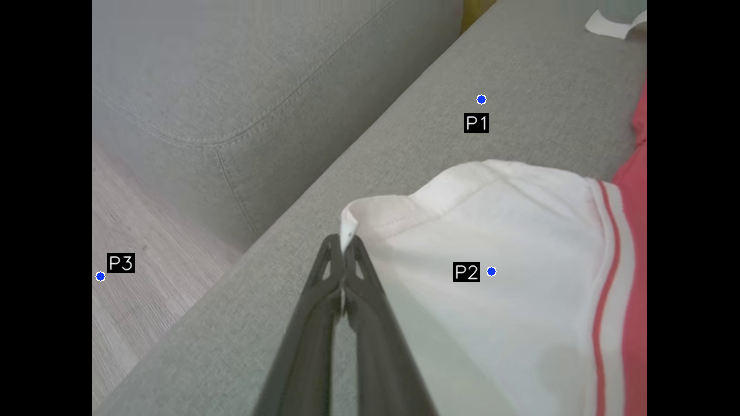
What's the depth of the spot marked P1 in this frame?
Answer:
About 22.7 cm
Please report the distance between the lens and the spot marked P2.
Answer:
About 15.7 cm
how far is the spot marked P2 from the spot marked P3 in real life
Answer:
About 74.6 cm
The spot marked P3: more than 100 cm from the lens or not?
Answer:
No
